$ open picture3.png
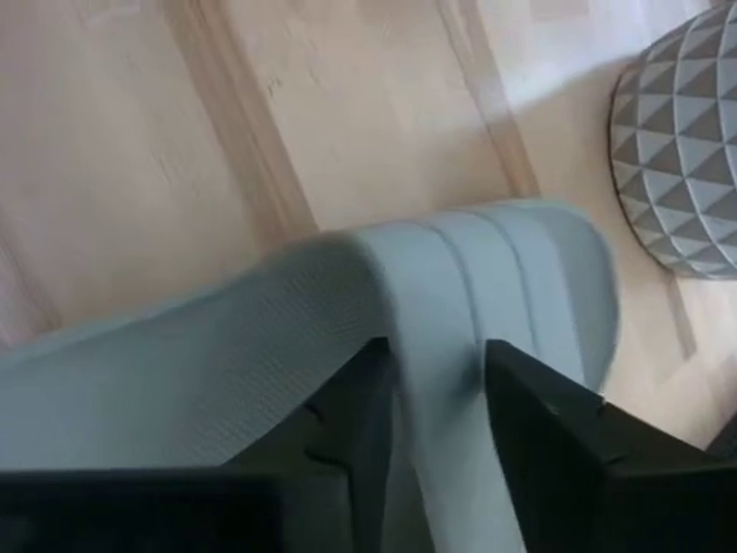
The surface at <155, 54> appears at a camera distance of 14.2 cm.
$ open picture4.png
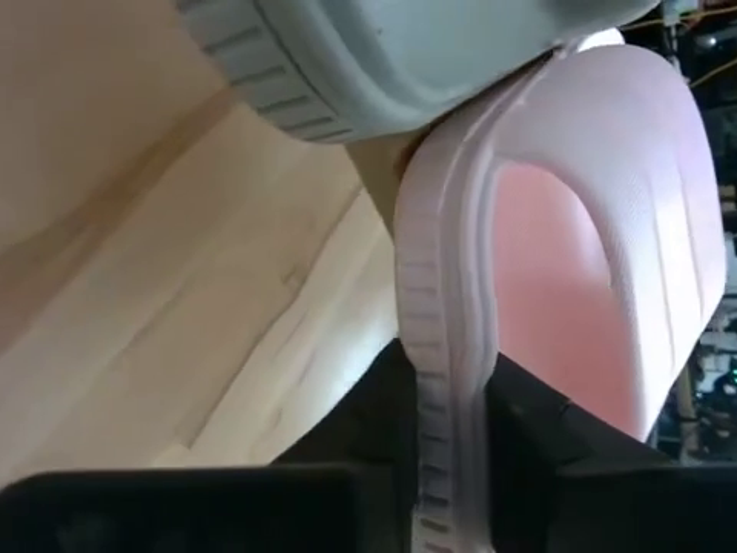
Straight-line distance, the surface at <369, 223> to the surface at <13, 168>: 21.7 cm.
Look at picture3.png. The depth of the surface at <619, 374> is 21.8 cm.
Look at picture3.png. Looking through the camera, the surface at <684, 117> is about 19.6 cm away.
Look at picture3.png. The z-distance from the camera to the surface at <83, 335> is 12.6 cm.
